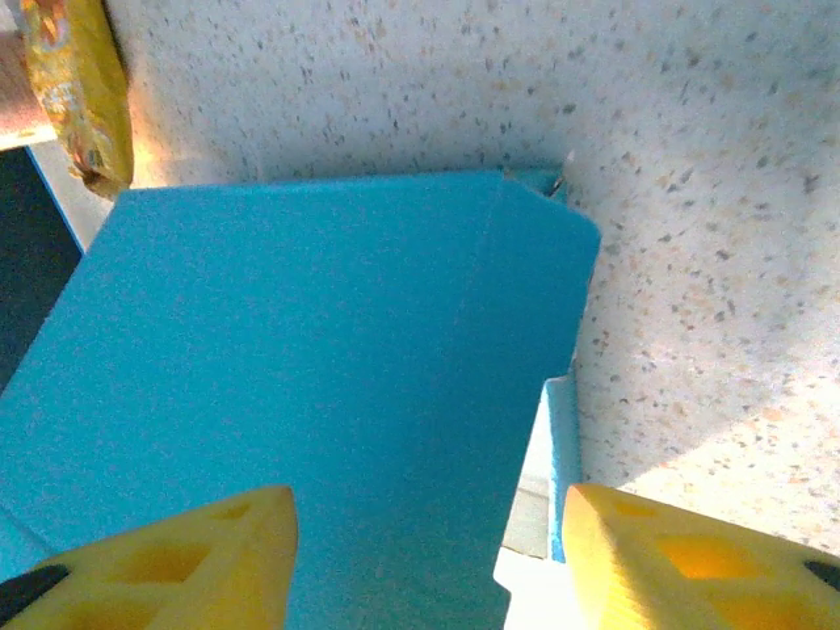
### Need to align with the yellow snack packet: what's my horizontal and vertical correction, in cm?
20.0 to the left; 6.9 up

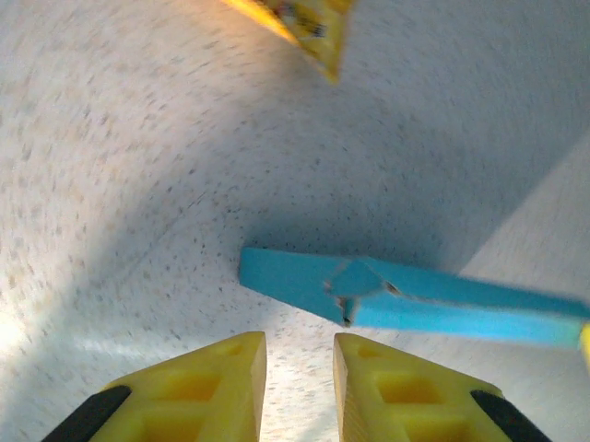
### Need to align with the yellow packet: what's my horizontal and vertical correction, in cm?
0.5 to the right; 8.1 up

